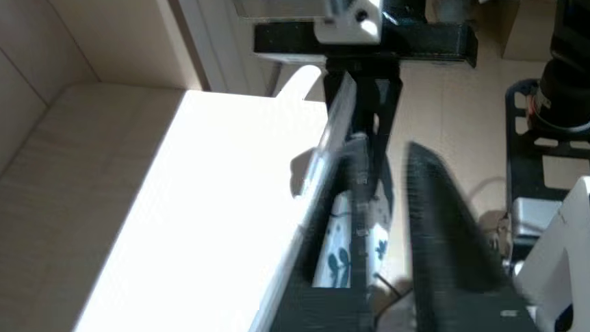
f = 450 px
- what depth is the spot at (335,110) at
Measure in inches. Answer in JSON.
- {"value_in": 8.6}
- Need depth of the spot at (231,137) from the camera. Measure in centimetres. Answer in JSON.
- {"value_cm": 47.8}
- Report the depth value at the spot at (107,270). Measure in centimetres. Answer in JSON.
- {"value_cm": 40.8}
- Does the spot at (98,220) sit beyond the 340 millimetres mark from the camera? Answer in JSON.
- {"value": true}
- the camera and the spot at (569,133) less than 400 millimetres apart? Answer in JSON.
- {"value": false}
